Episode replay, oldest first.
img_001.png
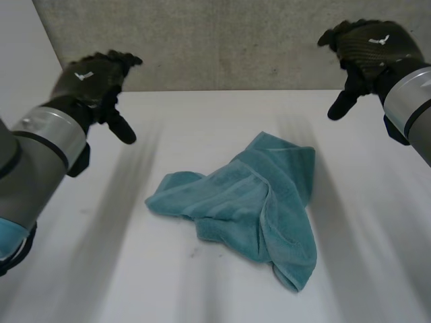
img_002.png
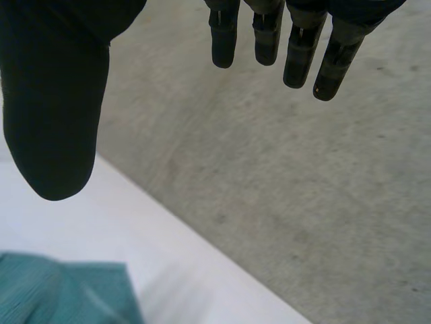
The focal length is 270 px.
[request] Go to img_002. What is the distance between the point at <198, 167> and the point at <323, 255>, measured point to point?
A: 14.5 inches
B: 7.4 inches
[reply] A: 14.5 inches
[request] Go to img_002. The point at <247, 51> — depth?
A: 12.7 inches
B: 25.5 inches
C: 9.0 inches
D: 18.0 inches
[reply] B: 25.5 inches
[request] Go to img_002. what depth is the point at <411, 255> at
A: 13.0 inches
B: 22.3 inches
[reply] B: 22.3 inches
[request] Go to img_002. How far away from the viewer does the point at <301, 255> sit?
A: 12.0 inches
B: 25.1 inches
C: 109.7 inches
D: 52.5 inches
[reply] B: 25.1 inches
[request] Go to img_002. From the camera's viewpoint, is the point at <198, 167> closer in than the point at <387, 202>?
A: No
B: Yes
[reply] A: No
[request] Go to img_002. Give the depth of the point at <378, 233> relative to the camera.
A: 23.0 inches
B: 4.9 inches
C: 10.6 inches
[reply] A: 23.0 inches
